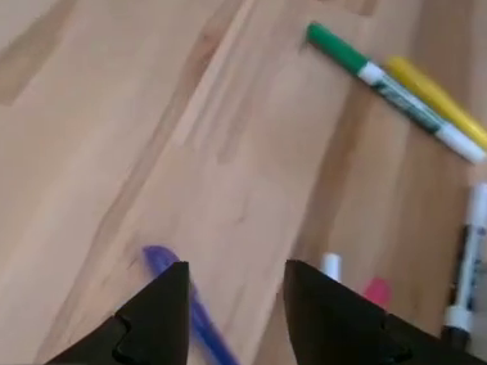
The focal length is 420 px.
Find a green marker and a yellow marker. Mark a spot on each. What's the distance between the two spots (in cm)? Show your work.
Green marker: at (324, 39), depth ≈ 27.0 cm
Yellow marker: at (409, 76), depth ≈ 26.1 cm
Offset across the image ≈ 5.8 cm
Depth offset = 27.0 - 26.1 = 0.9 cm
Straight-line distance = √(offset across the image² + depth offset²) = √(5.8² + 0.9²) = 5.9 cm
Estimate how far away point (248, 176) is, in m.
0.236
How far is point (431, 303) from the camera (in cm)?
21.4
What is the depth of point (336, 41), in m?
0.268
